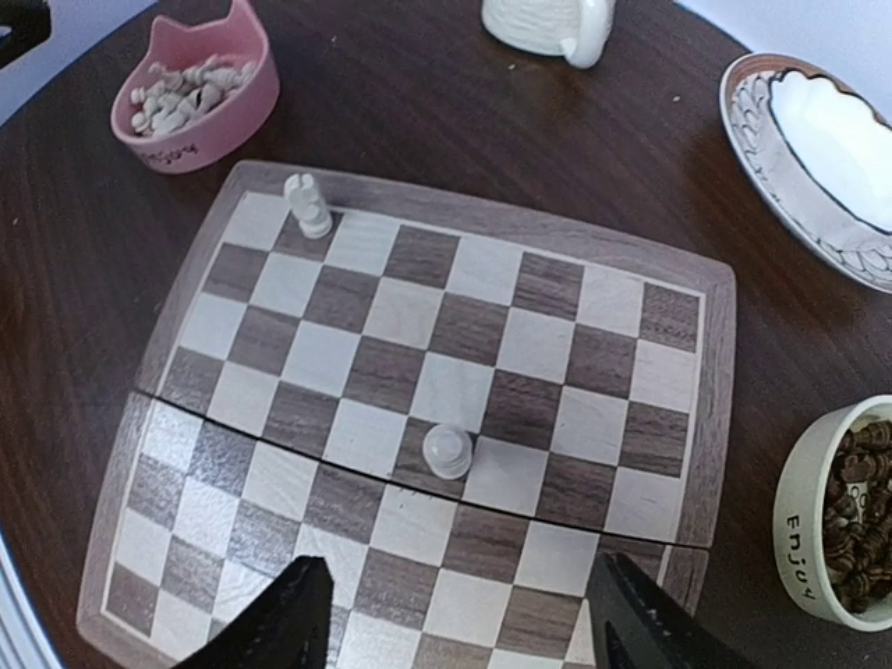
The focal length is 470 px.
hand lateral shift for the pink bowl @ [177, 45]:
Left: 219 mm
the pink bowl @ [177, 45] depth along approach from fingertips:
284 mm
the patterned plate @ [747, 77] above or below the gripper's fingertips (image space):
Above
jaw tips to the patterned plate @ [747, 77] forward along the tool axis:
255 mm
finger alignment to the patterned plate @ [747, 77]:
Right: 213 mm and up: 150 mm
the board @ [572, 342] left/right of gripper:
Right
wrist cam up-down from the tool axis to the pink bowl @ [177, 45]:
Up: 180 mm
